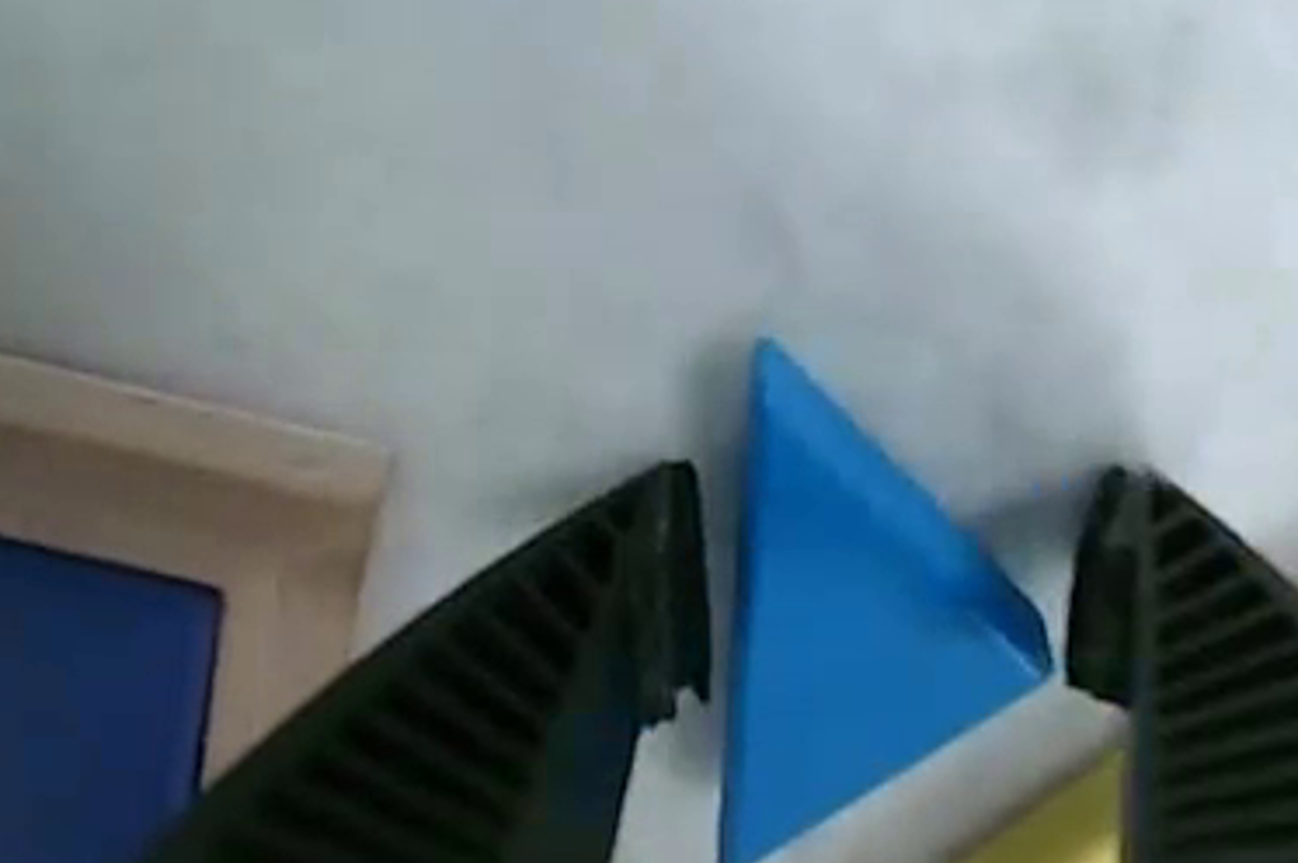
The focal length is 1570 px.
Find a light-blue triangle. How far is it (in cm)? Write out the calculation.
Position in the image: (836, 655)
Opposite edges: (730, 609), (1047, 623)
Apparent size = √((1047 - 730)² + (623 - 609)²) = 317 px
Real size ≈ 2.4 cm
Distance = focal length × real size / apparent size = 1570 × 2.4 / 317 = 11.9 cm
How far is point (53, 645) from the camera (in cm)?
12.3
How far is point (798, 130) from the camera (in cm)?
10.6
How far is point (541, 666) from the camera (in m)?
0.10
